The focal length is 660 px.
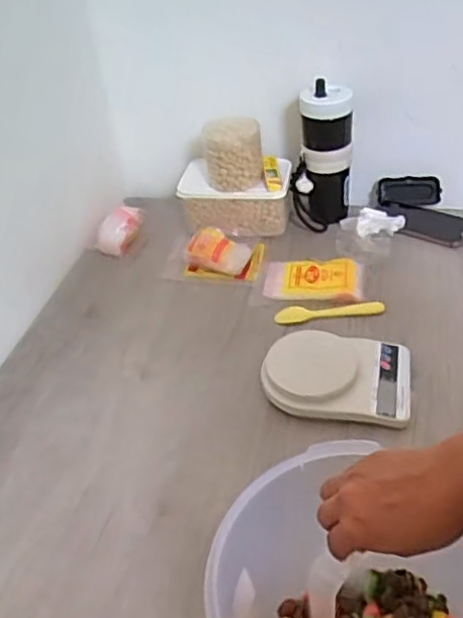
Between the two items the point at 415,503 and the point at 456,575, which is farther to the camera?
the point at 456,575

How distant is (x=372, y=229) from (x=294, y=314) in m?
0.206

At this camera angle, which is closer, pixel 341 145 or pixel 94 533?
pixel 94 533

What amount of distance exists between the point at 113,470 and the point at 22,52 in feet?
2.275

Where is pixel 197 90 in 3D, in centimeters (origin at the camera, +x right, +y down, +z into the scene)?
(-5.9, -37.4, 109.6)

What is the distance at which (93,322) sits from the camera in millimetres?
977

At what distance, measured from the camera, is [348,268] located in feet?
3.329

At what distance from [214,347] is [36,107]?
1.847 ft

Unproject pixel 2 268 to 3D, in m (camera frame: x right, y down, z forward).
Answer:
(-0.457, -0.083, 1.330)

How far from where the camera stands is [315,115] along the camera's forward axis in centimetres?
102.2

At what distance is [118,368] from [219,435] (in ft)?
0.588

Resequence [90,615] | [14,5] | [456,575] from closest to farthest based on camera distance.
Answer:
1. [456,575]
2. [90,615]
3. [14,5]

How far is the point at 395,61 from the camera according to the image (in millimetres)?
1038

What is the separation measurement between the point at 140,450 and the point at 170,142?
0.624 metres

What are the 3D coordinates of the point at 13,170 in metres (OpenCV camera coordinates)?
(-0.409, -0.260, 1.225)

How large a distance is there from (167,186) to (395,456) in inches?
35.04

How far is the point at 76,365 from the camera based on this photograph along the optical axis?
91.6cm

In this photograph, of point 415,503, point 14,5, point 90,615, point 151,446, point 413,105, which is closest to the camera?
point 415,503

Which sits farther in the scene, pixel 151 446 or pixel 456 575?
pixel 151 446

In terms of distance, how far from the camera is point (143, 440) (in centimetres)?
80.4

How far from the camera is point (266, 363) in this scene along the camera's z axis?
0.840m

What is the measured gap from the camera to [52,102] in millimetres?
1130

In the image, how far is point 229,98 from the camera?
1110 mm
